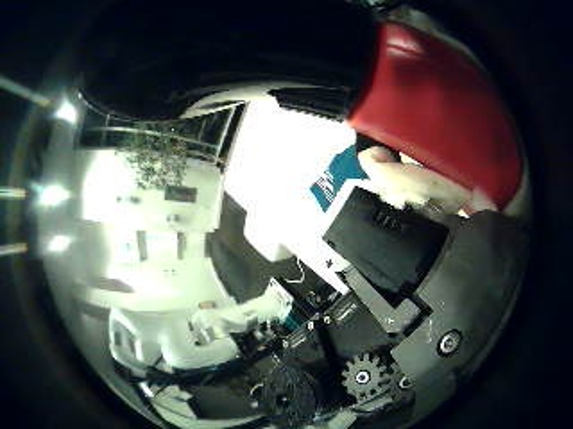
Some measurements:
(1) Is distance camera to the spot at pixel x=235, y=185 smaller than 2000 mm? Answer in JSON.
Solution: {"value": true}
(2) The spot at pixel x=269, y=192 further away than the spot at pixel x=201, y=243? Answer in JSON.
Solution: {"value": false}
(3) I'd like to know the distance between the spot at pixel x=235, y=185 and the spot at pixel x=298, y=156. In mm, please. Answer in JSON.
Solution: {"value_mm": 624}
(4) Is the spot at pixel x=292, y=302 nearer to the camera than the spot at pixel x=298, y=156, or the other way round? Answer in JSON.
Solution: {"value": "spot at pixel x=292, y=302"}
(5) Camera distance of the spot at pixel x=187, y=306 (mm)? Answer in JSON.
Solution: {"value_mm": 1976}
